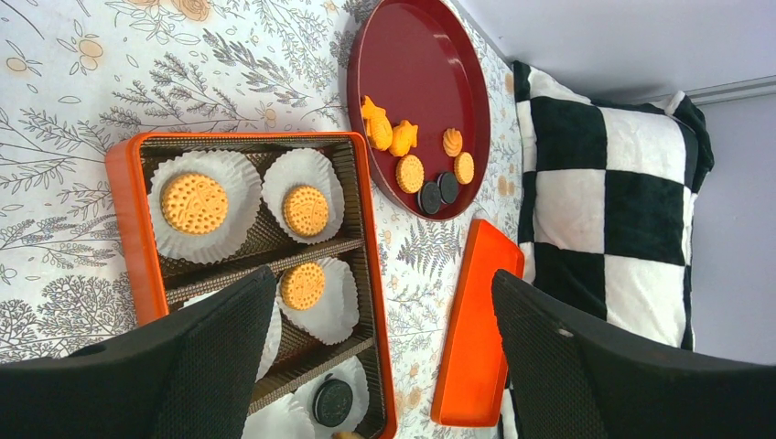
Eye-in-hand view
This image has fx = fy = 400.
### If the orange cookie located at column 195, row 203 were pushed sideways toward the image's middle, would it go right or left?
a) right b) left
a)

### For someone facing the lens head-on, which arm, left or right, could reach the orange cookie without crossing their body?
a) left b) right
b)

